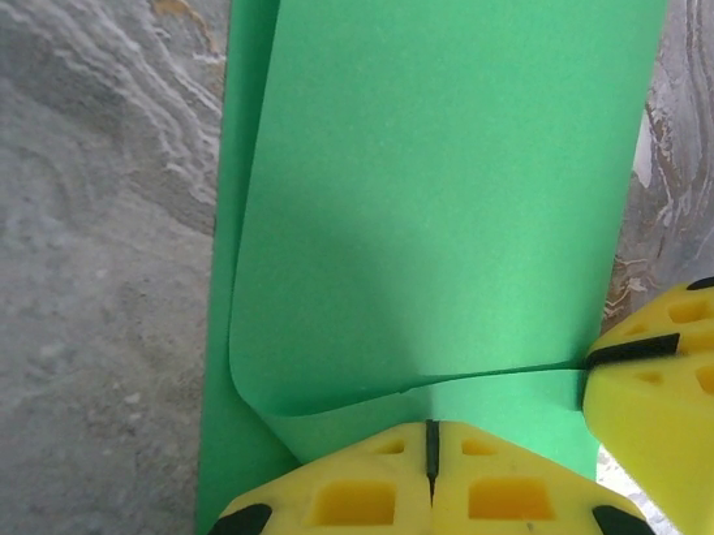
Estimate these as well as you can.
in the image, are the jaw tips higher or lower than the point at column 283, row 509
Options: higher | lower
higher
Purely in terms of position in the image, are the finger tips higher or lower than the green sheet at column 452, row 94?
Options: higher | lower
lower
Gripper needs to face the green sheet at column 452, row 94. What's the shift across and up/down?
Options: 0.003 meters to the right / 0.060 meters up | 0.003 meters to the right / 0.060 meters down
0.003 meters to the right / 0.060 meters up
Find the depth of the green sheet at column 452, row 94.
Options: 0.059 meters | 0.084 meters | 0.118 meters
0.084 meters
